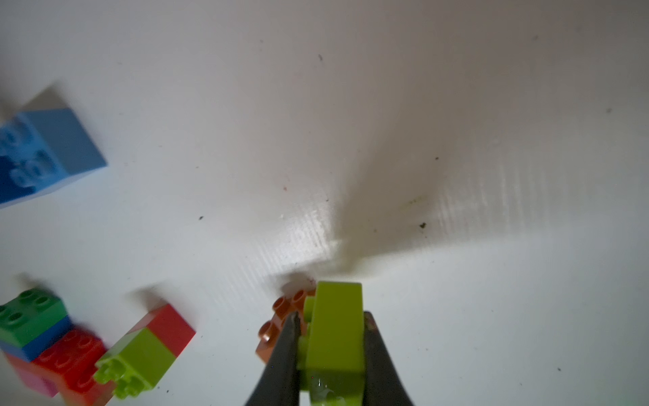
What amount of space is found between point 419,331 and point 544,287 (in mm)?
64

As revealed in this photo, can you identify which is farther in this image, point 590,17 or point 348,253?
point 348,253

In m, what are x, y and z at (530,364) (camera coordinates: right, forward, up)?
(0.111, 0.125, -0.085)

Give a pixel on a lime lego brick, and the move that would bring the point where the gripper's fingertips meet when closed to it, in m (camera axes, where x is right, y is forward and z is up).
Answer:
(337, 337), offset (0.003, -0.018, 0.007)

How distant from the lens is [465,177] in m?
0.097

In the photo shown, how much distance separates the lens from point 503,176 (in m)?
0.094

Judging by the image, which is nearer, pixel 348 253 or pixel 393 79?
pixel 393 79

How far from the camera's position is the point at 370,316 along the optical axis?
0.090 metres

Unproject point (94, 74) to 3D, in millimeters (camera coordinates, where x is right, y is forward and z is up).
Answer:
(-112, 109, 56)

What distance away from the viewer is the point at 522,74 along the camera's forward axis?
0.081 meters

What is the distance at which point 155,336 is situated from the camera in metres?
0.156

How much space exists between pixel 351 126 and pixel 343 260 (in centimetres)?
6.6

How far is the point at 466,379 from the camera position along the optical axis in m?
0.138

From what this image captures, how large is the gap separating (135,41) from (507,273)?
0.645 ft

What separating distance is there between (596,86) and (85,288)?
0.314 metres

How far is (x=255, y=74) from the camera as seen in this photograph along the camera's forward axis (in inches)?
3.79

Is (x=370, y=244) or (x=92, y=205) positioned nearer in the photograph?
(x=370, y=244)

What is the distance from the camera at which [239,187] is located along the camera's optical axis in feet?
0.386
